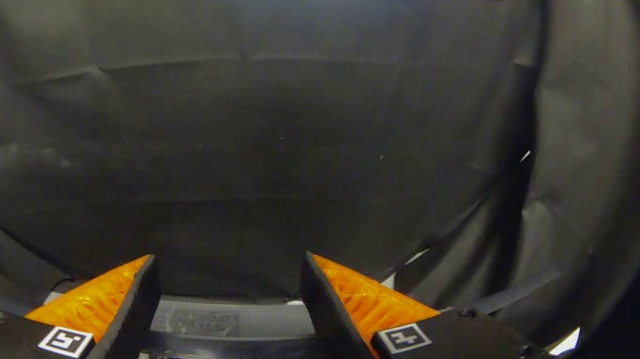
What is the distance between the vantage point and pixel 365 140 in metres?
0.681

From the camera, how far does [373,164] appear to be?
2.414 feet

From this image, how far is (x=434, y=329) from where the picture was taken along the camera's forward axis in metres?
0.083

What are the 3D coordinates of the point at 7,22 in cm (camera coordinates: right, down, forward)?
(-60.8, -36.1, 28.5)

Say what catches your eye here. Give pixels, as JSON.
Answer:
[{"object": "washing machine", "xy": [225, 357]}]

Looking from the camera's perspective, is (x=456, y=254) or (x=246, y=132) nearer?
(x=246, y=132)

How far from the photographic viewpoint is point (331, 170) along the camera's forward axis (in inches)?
28.40

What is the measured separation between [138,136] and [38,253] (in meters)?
0.629

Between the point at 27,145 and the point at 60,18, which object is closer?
the point at 60,18

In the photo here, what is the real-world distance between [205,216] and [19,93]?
583mm

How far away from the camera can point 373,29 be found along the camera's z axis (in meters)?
0.514

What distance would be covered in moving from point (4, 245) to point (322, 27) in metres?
1.079

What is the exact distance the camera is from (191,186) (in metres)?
0.674

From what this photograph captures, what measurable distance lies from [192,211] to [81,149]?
328mm

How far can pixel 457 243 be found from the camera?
39.59 inches

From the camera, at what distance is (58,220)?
23.84 inches

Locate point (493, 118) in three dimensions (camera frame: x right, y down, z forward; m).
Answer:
(0.487, -0.164, 0.728)

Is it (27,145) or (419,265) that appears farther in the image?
(419,265)
